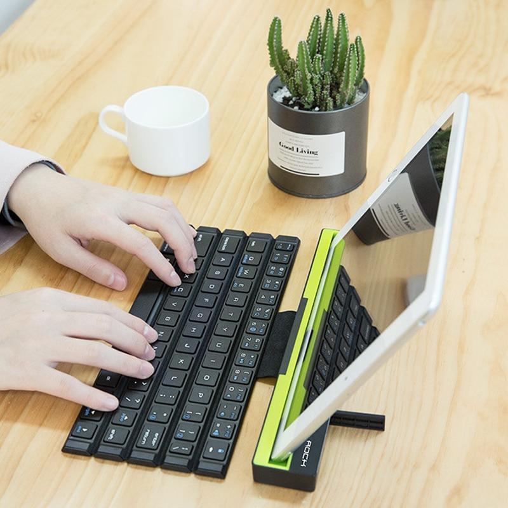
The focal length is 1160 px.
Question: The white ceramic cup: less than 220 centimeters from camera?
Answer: Yes.

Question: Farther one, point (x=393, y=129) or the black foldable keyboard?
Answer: Point (x=393, y=129).

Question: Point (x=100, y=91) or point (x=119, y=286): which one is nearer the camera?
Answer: Point (x=119, y=286).

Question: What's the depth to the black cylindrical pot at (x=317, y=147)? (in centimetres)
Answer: Around 100.2 centimeters.

